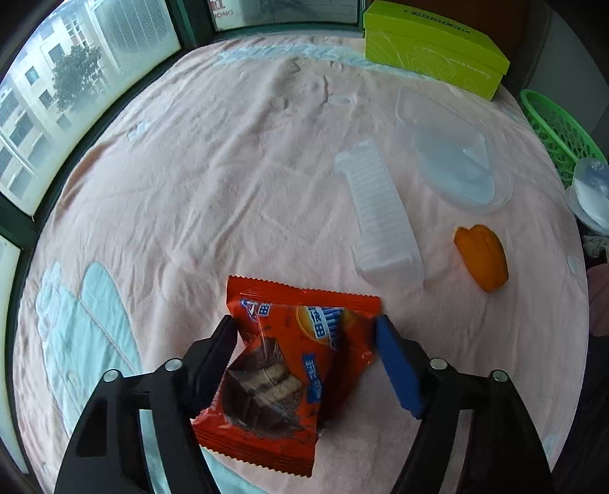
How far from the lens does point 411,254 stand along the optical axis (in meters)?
0.136

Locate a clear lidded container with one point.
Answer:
[449,151]

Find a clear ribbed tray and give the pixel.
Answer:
(380,220)

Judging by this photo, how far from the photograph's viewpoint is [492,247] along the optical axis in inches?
4.31

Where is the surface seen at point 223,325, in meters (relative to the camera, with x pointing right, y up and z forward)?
(-0.037, -0.031, 0.101)

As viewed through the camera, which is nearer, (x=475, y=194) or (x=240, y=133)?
(x=475, y=194)

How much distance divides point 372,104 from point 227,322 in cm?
23.6

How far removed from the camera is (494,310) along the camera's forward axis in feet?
0.379

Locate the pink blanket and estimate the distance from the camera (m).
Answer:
(228, 171), 0.173 m

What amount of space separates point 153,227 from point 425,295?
0.203 meters

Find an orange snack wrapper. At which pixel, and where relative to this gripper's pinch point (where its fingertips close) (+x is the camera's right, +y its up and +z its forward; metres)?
(281, 364), offset (-0.009, -0.008, -0.043)

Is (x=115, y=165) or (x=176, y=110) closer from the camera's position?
(x=115, y=165)

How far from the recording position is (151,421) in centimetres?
10.2

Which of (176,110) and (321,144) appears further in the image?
(176,110)

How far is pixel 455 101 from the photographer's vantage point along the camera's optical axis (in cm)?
19.9

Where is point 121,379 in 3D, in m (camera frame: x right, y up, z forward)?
(-0.070, -0.046, 0.060)

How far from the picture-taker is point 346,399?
109 millimetres

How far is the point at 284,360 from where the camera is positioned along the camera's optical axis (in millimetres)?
89

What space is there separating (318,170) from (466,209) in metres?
0.118

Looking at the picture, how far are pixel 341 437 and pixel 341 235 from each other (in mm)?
121

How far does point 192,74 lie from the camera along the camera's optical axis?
28.3 centimetres
